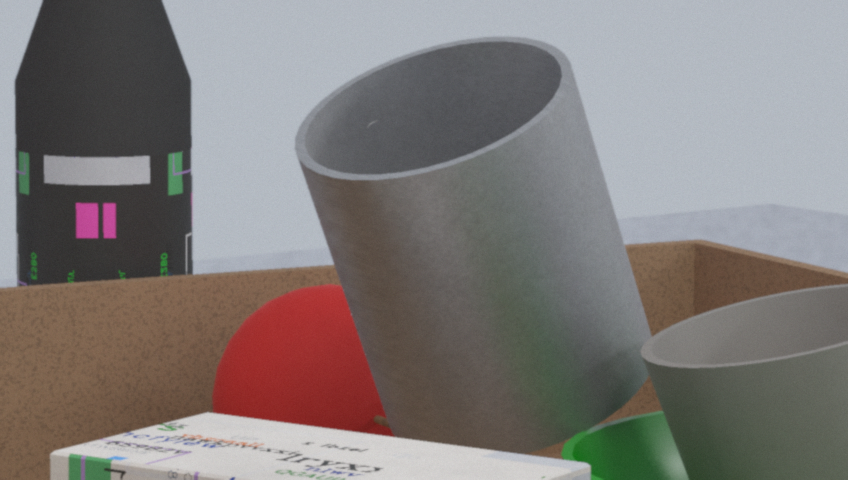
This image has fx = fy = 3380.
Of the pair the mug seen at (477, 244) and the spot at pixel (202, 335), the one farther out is the spot at pixel (202, 335).
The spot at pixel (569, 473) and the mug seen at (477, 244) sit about 5.1 in from each other.
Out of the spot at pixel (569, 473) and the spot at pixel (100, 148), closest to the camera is the spot at pixel (569, 473).
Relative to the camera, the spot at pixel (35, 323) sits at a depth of 43.5 in.
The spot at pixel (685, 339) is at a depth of 38.2 in.
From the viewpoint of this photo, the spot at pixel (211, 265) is 251.1 in away.
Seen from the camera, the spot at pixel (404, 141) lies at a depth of 39.5 in.
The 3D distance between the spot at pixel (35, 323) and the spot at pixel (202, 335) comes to 2.4 in.
